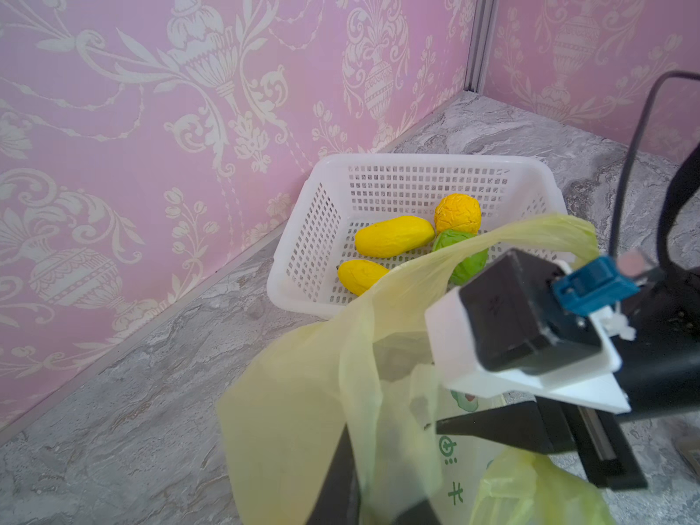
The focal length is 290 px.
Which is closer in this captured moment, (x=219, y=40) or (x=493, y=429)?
(x=493, y=429)

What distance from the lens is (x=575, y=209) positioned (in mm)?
469

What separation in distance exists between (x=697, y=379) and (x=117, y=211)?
540 millimetres

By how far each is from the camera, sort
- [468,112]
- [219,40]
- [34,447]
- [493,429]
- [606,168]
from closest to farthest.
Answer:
[493,429]
[219,40]
[34,447]
[606,168]
[468,112]

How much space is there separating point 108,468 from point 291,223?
0.36 m

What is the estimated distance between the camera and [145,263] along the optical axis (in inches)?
18.12

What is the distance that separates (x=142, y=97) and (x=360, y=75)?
338mm

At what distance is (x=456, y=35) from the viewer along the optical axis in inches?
25.04

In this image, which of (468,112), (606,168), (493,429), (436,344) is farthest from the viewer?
(468,112)

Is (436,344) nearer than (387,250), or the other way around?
(436,344)

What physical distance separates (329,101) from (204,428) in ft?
1.63

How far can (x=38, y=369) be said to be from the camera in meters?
0.44

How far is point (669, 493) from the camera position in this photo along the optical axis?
10.63 inches

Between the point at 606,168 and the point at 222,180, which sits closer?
the point at 222,180

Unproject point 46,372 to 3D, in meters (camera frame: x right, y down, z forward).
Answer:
(-0.428, 0.145, 0.454)

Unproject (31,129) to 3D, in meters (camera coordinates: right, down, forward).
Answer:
(-0.315, -0.124, 0.316)

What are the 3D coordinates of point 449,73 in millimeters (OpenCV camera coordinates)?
(240, -426, 686)

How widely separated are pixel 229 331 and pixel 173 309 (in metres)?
0.11

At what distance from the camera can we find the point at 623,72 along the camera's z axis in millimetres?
524

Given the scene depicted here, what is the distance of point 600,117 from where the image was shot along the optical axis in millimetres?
592

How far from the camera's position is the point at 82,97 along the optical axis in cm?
32.6

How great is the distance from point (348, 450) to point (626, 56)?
0.79 metres

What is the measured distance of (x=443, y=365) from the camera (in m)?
0.10
